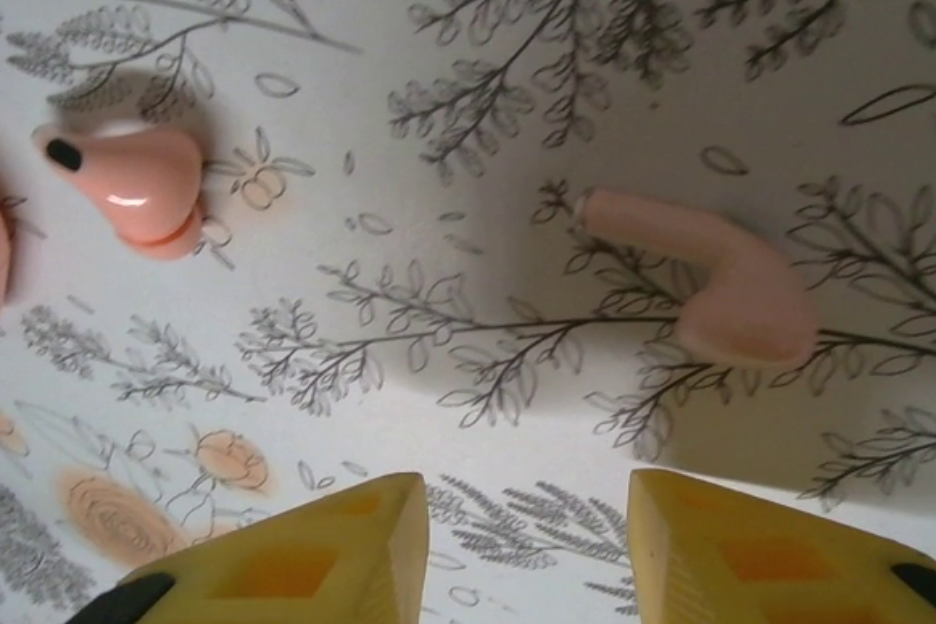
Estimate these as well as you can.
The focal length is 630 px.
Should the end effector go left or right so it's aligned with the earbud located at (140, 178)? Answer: From what I can see, left.
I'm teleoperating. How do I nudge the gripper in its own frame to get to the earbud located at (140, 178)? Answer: Move 0.054 m to the left, 0.045 m up and 0.015 m forward.
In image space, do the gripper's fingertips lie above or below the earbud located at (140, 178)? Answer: The gripper's fingertips appear below the earbud located at (140, 178) in the picture.
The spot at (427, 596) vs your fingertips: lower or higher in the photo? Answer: The spot at (427, 596) is lower in the photo.
